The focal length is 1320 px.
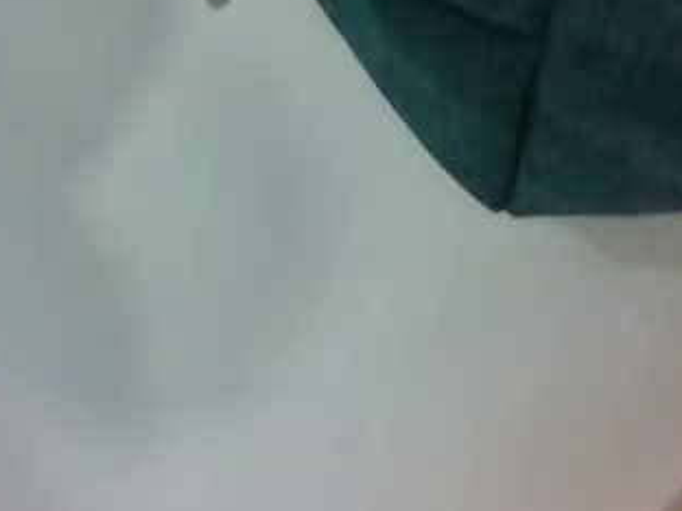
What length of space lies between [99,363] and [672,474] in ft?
0.347

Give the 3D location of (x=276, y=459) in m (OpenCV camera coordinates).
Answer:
(-0.012, 0.037, 0.242)

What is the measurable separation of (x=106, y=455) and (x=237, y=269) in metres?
0.044

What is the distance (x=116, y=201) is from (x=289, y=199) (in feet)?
0.117

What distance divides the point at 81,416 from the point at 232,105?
6.7cm

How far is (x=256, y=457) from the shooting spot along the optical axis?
24.3 cm

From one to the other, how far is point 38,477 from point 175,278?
48 millimetres

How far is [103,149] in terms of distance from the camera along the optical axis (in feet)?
0.845

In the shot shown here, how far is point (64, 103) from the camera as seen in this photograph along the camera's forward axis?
0.856ft

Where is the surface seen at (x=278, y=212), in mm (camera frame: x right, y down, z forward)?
(-12, -8, 246)

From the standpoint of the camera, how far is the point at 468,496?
0.760ft

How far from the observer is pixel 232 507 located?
243 mm

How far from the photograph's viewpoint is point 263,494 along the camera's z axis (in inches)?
9.53

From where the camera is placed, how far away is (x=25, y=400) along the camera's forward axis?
257 mm

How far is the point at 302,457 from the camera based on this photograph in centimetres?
24.1

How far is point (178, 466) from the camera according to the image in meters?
0.247

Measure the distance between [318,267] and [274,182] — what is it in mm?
18

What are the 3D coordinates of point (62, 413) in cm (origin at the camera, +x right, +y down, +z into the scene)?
(-5.4, 3.1, 25.5)
